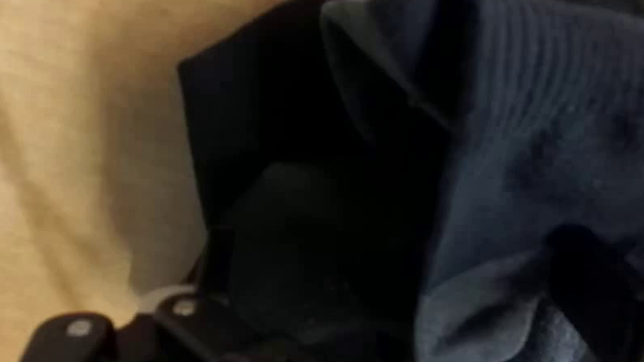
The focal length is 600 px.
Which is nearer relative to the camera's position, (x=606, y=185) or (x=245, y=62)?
(x=606, y=185)

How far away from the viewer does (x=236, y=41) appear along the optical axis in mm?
163

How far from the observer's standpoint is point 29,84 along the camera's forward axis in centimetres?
17.5

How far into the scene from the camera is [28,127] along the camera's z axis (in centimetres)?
18.0

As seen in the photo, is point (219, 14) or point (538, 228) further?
point (219, 14)

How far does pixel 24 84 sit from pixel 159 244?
2.54 inches

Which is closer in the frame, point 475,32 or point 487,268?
point 475,32

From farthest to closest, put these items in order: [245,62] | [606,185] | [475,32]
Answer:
1. [245,62]
2. [606,185]
3. [475,32]

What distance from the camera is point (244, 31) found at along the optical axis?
163mm

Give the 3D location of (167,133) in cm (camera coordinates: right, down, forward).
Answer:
(-4.8, -1.5, 18.3)

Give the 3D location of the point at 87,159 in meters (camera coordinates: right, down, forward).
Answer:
(-0.074, -0.007, 0.184)

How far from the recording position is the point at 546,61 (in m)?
0.120

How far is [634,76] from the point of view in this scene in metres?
0.126

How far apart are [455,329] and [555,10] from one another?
0.241 feet

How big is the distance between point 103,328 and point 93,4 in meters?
0.103

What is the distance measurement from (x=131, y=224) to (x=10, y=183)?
0.040m

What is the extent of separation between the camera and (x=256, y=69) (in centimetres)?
16.5

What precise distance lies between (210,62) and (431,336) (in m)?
0.092

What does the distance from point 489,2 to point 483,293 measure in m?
0.067

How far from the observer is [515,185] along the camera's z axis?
131 millimetres

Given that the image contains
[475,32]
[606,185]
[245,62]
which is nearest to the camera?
[475,32]

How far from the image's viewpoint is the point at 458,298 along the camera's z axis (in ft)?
0.459

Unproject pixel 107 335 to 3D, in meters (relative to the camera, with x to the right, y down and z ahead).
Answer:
(-0.039, 0.028, 0.105)
